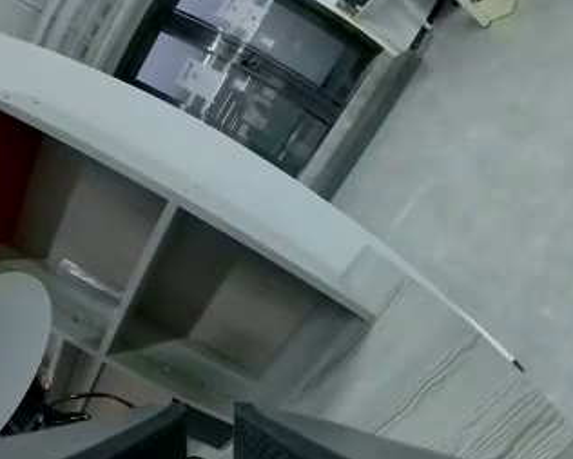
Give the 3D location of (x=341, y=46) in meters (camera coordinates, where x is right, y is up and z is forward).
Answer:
(0.679, 2.014, 2.889)

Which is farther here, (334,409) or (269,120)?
(269,120)

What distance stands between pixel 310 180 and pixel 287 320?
282.2 cm

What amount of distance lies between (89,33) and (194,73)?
119.8cm

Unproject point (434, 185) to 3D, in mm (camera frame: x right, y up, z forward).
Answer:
(921, 282, 1702)

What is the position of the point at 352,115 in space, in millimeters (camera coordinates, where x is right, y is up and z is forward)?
(744, 1241, 3013)

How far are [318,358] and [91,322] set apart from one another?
355 millimetres

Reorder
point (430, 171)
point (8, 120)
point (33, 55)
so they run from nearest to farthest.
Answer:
point (8, 120) → point (33, 55) → point (430, 171)

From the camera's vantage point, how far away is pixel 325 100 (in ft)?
10.070

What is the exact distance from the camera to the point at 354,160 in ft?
9.326

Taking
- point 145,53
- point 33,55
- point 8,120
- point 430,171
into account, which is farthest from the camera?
point 145,53

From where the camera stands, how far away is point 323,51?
2.886 metres

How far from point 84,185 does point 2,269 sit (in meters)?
0.196

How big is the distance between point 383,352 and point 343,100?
323.5 cm

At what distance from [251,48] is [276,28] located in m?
0.351

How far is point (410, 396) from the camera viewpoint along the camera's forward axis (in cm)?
22.5

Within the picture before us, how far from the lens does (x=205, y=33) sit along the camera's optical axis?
272.7cm

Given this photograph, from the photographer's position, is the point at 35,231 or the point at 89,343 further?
the point at 35,231

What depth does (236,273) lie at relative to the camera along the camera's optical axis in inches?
17.49

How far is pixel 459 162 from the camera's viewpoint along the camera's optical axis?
1.600 metres

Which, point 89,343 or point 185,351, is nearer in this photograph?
point 89,343

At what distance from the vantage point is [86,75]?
0.341 m

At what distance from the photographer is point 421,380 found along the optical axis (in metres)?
0.228
